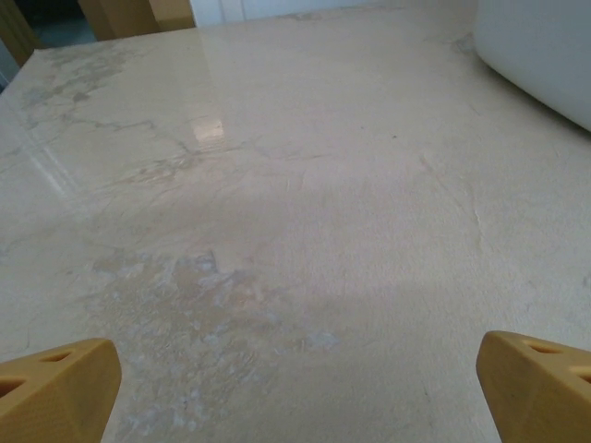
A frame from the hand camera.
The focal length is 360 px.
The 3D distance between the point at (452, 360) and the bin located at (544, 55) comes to 200 mm.
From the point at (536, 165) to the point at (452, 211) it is 72 mm.
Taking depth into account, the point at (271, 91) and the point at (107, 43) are 247 mm apart.
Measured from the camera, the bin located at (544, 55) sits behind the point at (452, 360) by 69 mm.
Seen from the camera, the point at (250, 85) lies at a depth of 328 mm.
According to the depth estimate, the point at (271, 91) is 317 mm from the camera.
